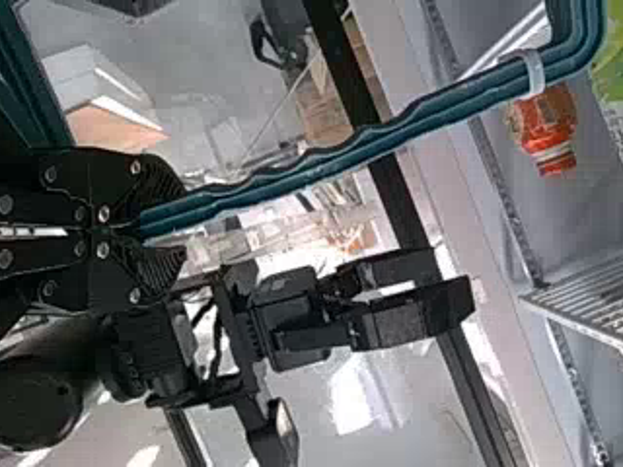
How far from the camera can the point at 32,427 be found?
0.966 ft

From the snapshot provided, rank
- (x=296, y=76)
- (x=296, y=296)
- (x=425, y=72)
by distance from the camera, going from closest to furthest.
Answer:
(x=296, y=296), (x=425, y=72), (x=296, y=76)

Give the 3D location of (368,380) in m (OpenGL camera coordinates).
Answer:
(0.093, -0.239, -0.685)

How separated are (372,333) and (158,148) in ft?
1.831

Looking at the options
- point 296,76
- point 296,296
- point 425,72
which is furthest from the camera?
point 296,76

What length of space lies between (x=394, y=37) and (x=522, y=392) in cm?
52.0

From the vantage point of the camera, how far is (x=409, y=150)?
0.576 m

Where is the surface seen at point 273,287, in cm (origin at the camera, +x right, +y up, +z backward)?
(-2.9, -4.2, -33.1)

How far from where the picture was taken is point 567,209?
56.6 cm

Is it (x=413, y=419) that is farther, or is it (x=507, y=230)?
(x=413, y=419)

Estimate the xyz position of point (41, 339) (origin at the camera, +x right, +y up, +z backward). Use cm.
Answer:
(-20.4, -8.1, -32.2)

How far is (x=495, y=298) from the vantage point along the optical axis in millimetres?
576

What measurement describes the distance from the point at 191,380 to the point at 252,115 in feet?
1.497

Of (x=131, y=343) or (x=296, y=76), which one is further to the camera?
(x=296, y=76)

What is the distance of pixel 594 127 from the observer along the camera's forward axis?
56.0 centimetres

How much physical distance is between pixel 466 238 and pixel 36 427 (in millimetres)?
505

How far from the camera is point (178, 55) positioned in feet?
2.248

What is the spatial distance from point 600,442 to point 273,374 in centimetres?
49.4

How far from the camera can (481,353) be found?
0.600 m

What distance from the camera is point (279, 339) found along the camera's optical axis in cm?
29.8

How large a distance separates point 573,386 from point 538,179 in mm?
295

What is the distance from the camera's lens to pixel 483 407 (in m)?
0.599

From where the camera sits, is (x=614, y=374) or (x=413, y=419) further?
(x=413, y=419)
